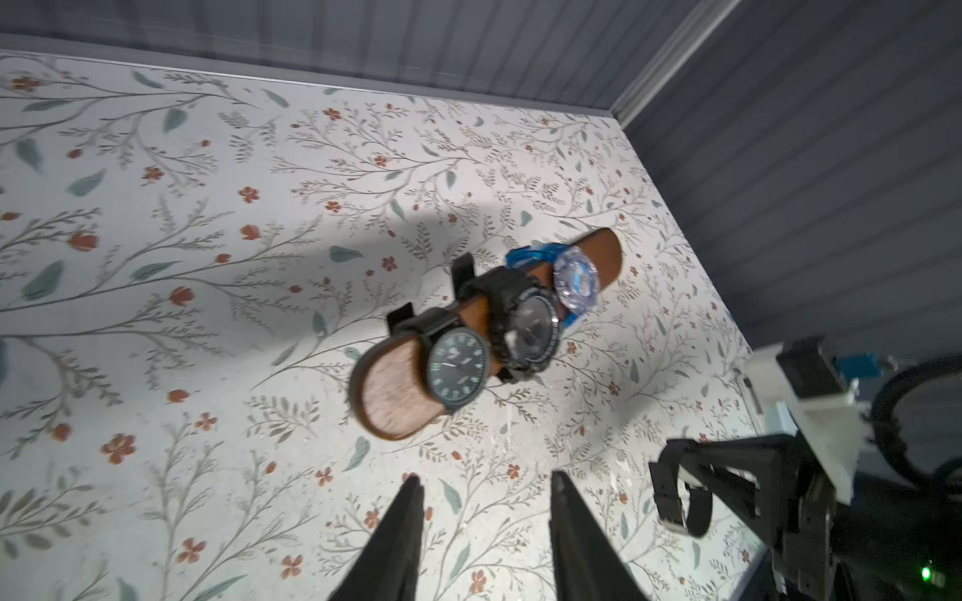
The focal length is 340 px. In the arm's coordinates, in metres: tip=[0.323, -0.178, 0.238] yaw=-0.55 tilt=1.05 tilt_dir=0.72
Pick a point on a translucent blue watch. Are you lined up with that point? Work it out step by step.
Translucent blue watch: pixel (576, 272)
Where the gripper would land if it went straight down: (357, 497)
Error right in the picture ~ 0.095 m
Error up in the picture ~ 0.124 m
Picture right, in the arm's axes = (cos(yaw), sin(yaw)) = (cos(-0.55), sin(-0.55)) = (0.853, -0.523)
Picture up, in the arm's axes = (-sin(yaw), cos(yaw)) = (0.523, 0.853)
Move = error right * picture right + error up * picture up = 0.095 * (0.853, -0.523) + 0.124 * (0.523, 0.853) = (0.146, 0.056) m
Target = tip + move = (0.323, -0.178) + (0.146, 0.056) = (0.469, -0.122) m
Distance to move = sqrt(0.146**2 + 0.056**2) = 0.156 m
Lined up (within 0.02 m)? 0.156 >= 0.02, so no
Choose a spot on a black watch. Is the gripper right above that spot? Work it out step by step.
Black watch: pixel (522, 301)
Where the gripper would land if it went straight down: (357, 497)
Error right in the picture ~ 0.050 m
Error up in the picture ~ 0.091 m
Picture right, in the arm's axes = (cos(yaw), sin(yaw)) = (cos(-0.55), sin(-0.55)) = (0.853, -0.523)
Picture up, in the arm's axes = (-sin(yaw), cos(yaw)) = (0.523, 0.853)
Move = error right * picture right + error up * picture up = 0.050 * (0.853, -0.523) + 0.091 * (0.523, 0.853) = (0.090, 0.051) m
Target = tip + move = (0.323, -0.178) + (0.090, 0.051) = (0.413, -0.127) m
Distance to move = sqrt(0.090**2 + 0.051**2) = 0.103 m
Lined up (within 0.02 m)? 0.103 >= 0.02, so no
